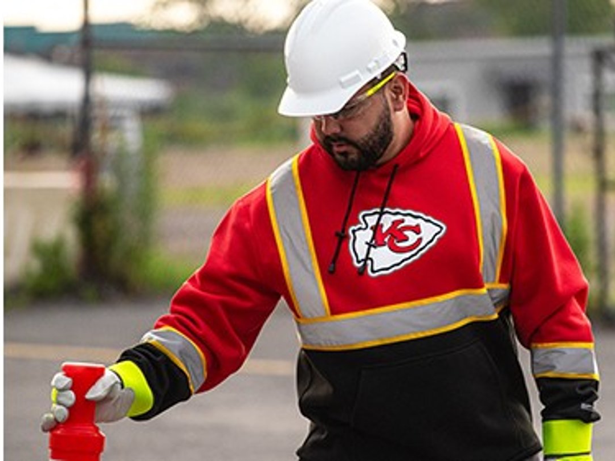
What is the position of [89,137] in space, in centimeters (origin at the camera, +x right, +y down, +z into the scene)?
(-190, -81, 1549)

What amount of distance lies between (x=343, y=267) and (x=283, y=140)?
16.1 meters

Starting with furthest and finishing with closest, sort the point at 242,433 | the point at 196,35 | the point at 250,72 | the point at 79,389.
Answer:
the point at 250,72
the point at 196,35
the point at 242,433
the point at 79,389

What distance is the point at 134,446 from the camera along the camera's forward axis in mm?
9373

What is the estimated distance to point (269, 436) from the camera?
9.64m

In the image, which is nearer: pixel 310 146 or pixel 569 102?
pixel 310 146

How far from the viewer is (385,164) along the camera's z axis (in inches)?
176

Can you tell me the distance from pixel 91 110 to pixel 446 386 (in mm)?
11319

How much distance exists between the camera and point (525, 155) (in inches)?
810

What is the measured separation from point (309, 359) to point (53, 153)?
814 inches

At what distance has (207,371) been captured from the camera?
15.4 ft

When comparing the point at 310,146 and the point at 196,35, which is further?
the point at 196,35

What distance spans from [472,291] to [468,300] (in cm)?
3

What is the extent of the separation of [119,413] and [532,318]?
1058mm

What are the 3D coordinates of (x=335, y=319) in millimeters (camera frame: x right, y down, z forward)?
(71, 222, 4445)

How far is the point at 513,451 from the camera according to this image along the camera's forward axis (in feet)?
14.7

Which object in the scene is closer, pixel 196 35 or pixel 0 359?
pixel 0 359

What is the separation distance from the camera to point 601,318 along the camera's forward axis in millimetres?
13697

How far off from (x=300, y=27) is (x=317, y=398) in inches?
37.3

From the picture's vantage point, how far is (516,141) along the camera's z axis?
69.3 feet

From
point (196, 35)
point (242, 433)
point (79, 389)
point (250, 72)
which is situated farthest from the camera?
point (250, 72)

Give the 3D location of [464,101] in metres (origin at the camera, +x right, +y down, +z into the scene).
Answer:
(1.96, -1.61, 22.24)

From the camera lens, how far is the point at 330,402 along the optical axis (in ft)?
14.8
